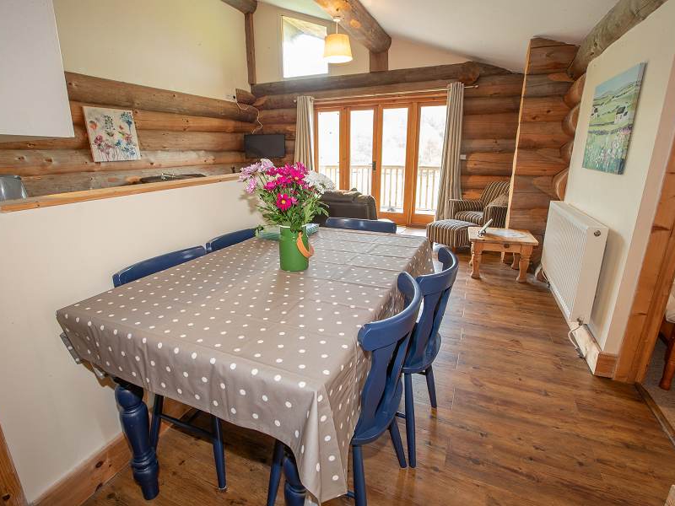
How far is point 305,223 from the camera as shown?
1.59m

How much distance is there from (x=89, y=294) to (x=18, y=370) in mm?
343

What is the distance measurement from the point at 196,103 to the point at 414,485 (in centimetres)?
580

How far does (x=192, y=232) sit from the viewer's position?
6.63ft

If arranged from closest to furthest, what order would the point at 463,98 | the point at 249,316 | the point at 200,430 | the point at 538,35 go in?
1. the point at 249,316
2. the point at 200,430
3. the point at 538,35
4. the point at 463,98

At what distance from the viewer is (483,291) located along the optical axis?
3.50m

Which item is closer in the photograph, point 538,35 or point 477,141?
point 538,35

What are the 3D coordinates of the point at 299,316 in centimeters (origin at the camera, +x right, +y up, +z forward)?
(-12, -21, 118)

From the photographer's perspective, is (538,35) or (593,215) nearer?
(593,215)

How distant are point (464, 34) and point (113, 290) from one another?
4.36 meters

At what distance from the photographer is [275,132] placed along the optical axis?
6687 mm

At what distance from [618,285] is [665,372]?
56cm

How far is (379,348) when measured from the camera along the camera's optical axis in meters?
1.05

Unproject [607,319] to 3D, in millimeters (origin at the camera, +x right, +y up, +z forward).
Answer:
(1651, -406, 2214)

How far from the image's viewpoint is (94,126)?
4139 mm

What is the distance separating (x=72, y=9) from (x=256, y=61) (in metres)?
3.13

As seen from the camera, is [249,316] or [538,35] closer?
[249,316]

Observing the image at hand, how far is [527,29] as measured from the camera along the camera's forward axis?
3356 millimetres

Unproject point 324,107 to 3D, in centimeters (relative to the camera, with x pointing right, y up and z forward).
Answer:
(-23, 258, 633)

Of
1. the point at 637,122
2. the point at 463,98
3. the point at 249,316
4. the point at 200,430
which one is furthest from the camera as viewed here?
the point at 463,98

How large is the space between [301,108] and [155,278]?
5.37 metres

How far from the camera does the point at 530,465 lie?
5.22ft

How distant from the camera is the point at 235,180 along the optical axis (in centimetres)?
233
